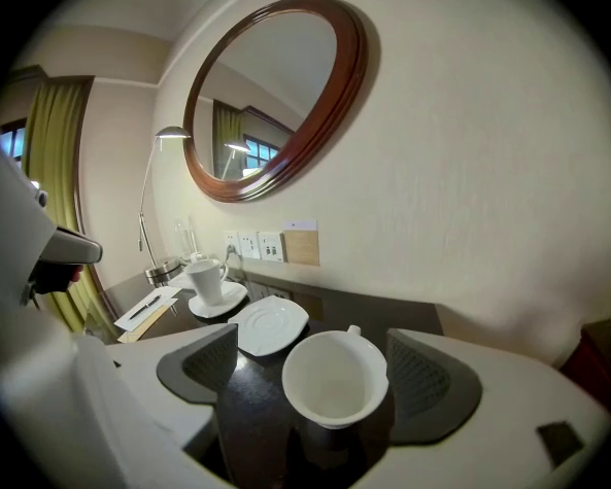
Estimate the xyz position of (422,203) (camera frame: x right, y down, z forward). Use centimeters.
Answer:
(22.5, -8.2, 24.9)

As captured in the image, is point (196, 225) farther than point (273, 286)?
Yes

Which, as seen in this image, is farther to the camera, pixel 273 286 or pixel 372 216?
pixel 273 286

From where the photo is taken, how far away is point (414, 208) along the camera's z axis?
259 mm

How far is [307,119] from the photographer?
0.961ft

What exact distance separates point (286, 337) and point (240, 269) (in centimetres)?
40.2

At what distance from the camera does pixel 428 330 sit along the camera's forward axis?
0.205 meters

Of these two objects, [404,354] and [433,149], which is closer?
[404,354]

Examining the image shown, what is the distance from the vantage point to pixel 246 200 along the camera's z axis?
1.480 ft

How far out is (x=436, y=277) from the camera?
263 millimetres

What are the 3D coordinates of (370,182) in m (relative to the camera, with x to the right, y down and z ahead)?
(0.131, -0.127, 0.289)

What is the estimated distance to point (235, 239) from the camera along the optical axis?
0.529 meters

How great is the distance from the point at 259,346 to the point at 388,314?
249 millimetres

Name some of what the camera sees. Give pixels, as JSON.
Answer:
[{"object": "cup", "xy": [334, 381]}]

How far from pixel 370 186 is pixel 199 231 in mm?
739

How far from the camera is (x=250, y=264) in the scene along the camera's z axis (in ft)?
1.734

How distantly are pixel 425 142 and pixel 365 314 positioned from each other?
0.358 meters

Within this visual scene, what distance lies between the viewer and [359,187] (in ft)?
0.995
